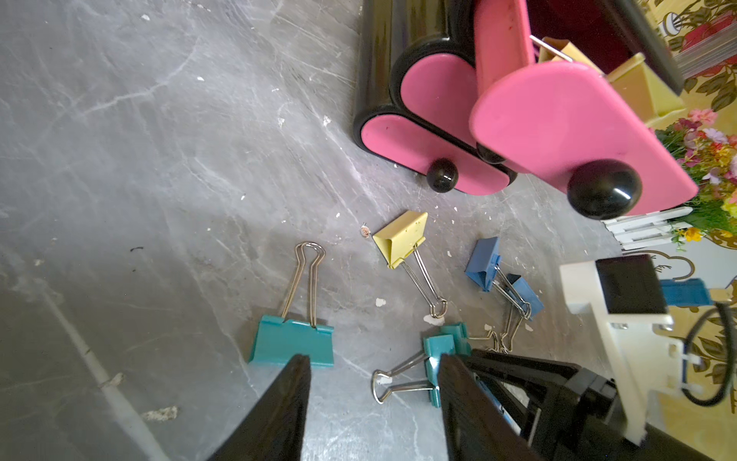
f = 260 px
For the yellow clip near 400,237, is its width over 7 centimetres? no
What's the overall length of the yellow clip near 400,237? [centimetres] Maybe 5 centimetres.
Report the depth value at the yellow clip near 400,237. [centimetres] 23 centimetres or so.
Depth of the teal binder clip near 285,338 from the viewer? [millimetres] I'd say 165 millimetres.
